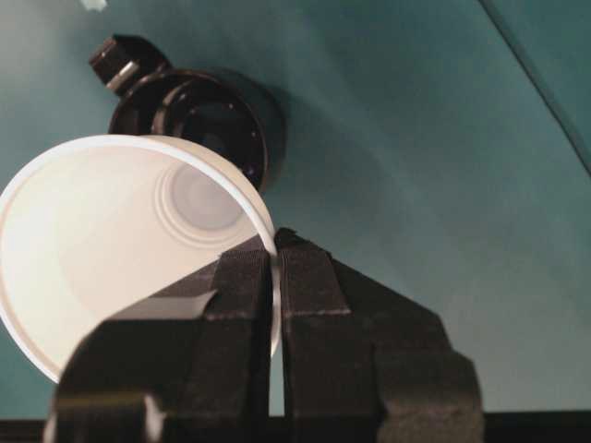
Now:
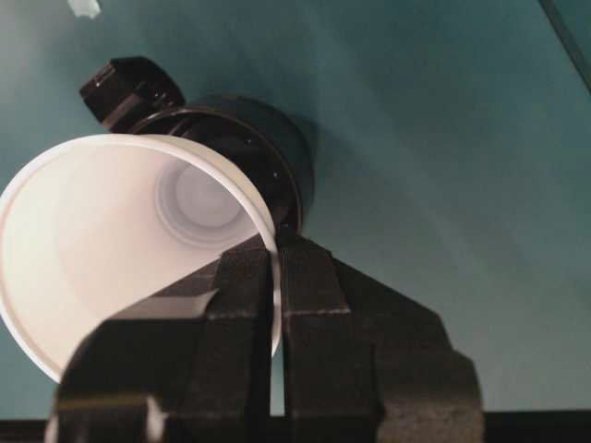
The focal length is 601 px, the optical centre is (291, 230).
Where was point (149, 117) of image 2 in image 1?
[142, 79]
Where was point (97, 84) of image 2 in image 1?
[103, 54]
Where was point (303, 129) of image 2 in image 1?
[277, 98]
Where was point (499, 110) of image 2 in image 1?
[440, 74]
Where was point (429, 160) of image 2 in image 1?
[385, 120]
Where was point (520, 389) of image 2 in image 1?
[476, 323]
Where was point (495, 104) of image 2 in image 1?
[437, 70]
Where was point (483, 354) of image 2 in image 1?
[441, 292]
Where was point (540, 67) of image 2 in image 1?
[473, 37]
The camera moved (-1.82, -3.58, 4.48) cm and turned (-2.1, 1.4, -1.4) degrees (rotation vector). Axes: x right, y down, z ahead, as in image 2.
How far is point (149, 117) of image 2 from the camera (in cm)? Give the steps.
Match in image 1: (142, 79)
Lens distortion: small
With the camera's turn undone = (142, 79) rotated by (2.1, -1.4, 1.4) degrees = (129, 50)
Disparity in y = 50 - 117 = -67 px
Pixels from centre = 50 - 230 = -180 px
Depth = (focal length * move down - pixels from centre * move ahead) / disparity = (601 * (-3.58) - (-180) * 4.48) / (-67) = (-2151.58 - (-806.4)) / (-67) = -1345.18 / (-67) = 20.1 cm
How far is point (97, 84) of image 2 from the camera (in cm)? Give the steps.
Match in image 1: (103, 54)
Lens distortion: small
With the camera's turn undone = (103, 54) rotated by (2.1, -1.4, 1.4) degrees = (89, 23)
Disparity in y = 23 - 84 = -61 px
Pixels from centre = 23 - 230 = -207 px
Depth = (focal length * move down - pixels from centre * move ahead) / disparity = (601 * (-3.58) - (-207) * 4.48) / (-61) = (-2151.58 - (-927.36)) / (-61) = -1224.22 / (-61) = 20.1 cm
